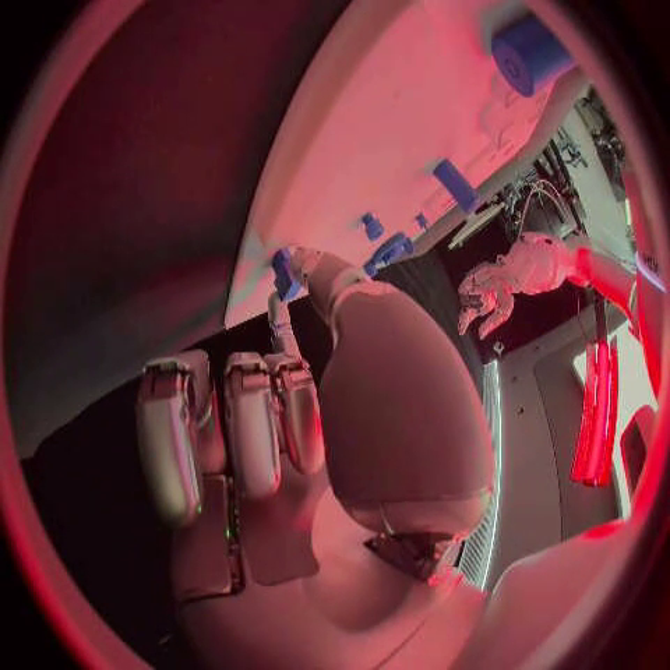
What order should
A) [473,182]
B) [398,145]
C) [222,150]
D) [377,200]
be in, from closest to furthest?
[222,150] < [398,145] < [377,200] < [473,182]

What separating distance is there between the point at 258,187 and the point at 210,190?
0.98 inches

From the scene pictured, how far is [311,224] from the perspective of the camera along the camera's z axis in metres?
0.105

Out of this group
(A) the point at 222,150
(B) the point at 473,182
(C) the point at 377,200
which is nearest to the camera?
(A) the point at 222,150

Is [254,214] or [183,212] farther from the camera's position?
[254,214]

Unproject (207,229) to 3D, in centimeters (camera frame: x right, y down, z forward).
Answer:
(-6.5, -4.5, 8.1)

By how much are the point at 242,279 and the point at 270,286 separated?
0.040 meters

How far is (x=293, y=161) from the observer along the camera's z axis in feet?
0.211

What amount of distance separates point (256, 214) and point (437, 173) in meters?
0.138

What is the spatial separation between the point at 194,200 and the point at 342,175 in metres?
0.070

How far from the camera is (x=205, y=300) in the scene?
0.129m

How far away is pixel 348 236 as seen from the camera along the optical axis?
0.156 meters

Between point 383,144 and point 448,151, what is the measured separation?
0.082m

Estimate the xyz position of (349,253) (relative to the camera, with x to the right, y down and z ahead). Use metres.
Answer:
(0.021, -0.072, 0.202)

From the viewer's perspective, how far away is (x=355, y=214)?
0.407ft

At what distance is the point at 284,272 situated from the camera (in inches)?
4.91

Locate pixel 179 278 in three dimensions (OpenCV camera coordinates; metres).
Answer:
(-0.093, -0.028, 0.092)

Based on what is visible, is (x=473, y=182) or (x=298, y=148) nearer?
(x=298, y=148)

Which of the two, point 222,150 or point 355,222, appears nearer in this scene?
point 222,150

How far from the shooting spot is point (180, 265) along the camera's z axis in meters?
0.086

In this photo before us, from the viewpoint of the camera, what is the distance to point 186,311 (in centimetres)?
12.0

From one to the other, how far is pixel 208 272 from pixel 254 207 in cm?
5.0

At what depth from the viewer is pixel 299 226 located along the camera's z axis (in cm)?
10.0
